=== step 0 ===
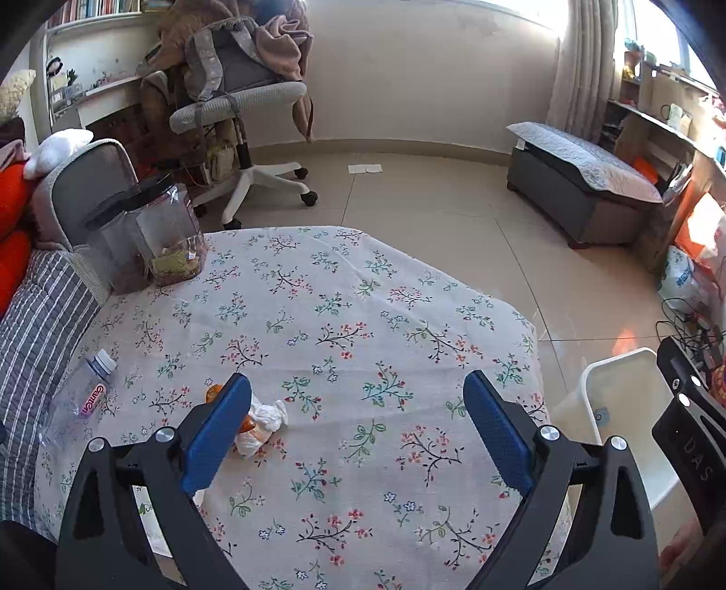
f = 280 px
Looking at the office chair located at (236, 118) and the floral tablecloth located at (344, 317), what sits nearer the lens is the floral tablecloth.
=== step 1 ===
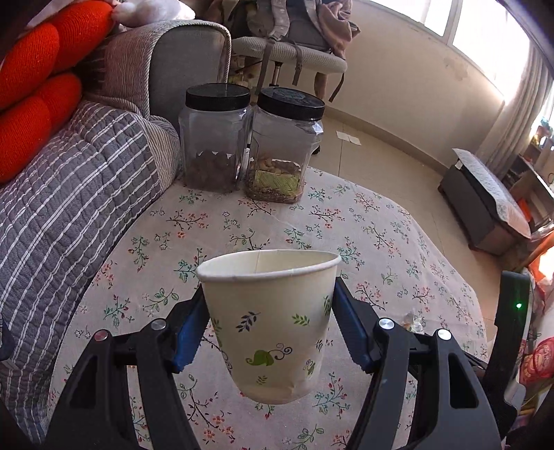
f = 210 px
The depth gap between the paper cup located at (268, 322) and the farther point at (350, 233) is 0.245 m.
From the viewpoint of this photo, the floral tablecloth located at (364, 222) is 0.351 m away.
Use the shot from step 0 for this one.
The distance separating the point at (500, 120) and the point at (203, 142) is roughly 1.597 m.
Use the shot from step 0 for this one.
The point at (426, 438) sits 0.215 m from the camera.
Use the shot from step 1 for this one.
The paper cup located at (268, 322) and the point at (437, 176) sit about 1.919 m from each other.
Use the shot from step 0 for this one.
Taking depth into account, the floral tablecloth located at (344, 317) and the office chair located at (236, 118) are 0.758 m apart.
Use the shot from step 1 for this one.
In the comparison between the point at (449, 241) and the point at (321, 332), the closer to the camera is the point at (321, 332).
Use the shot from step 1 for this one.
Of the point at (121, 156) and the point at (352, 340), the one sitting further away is the point at (121, 156).
